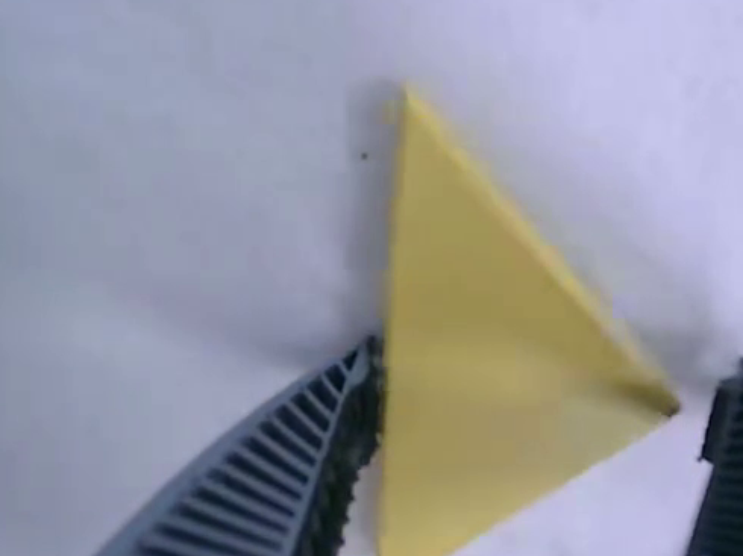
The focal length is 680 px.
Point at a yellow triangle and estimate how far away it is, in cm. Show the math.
Location: (517, 385)
Edge pixels: (386, 343), (636, 352)
Apparent size = √((636 - 386)² + (352 - 343)²) = 250 px
Actual size ≈ 4.3 cm
Distance = focal length × actual size / apparent size = 680 × 4.3 / 250 = 11.7 cm
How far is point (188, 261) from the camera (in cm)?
11.4
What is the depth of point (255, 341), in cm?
12.0
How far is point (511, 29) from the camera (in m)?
0.10
